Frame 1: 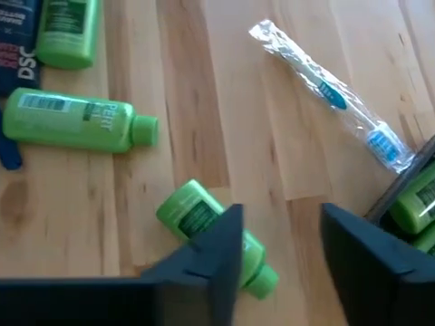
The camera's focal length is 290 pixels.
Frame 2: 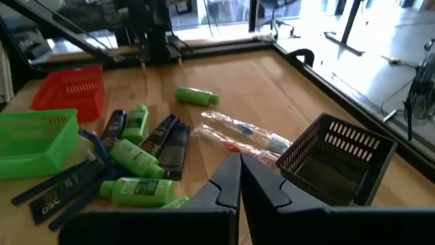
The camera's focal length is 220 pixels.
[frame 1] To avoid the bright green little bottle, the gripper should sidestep right.
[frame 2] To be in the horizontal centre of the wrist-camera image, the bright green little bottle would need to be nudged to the right.
